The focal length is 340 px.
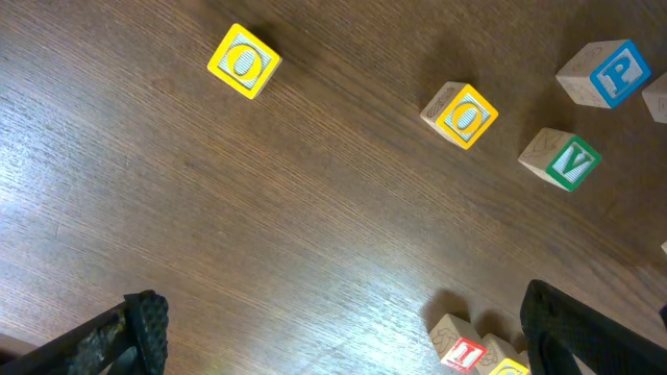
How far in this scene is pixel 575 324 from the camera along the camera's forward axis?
6.8 cm

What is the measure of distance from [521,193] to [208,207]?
0.243m

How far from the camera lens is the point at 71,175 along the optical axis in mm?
233

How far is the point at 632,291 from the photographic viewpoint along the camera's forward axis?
12.23 inches

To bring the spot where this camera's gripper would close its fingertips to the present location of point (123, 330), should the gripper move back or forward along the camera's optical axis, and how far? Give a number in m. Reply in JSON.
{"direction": "back", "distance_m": 0.023}

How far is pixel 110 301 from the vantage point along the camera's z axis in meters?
0.268

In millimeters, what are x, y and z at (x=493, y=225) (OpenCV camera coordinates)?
(130, 31, 275)

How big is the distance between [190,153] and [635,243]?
37.6 centimetres

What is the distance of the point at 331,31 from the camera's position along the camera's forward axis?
0.218 meters

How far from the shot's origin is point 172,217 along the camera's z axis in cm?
25.0

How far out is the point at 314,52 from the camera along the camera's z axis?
221 millimetres

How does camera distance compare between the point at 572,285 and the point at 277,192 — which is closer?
the point at 277,192

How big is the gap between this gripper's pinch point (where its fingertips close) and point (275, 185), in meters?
0.163

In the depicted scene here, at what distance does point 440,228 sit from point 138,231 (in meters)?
0.233

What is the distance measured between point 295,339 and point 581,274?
0.261 m

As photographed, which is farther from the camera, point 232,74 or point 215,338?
point 215,338

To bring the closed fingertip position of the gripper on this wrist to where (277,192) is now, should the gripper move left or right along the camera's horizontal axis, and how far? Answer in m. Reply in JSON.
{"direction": "left", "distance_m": 0.041}

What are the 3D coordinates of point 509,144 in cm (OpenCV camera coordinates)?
(13.2, -3.3, 25.3)

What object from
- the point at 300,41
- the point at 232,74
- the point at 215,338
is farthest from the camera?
the point at 215,338

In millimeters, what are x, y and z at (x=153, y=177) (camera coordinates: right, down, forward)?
(-128, -7, 239)

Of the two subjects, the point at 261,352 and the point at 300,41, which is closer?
the point at 300,41

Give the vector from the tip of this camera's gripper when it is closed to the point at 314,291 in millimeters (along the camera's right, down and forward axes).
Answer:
(-16, 52, 186)

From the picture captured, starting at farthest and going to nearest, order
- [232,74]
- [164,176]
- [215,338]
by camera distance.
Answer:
[215,338]
[164,176]
[232,74]

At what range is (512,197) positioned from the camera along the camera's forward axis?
268 mm

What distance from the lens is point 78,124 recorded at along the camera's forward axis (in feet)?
0.731

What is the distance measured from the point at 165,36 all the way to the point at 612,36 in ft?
0.990

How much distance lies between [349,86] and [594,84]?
0.156m
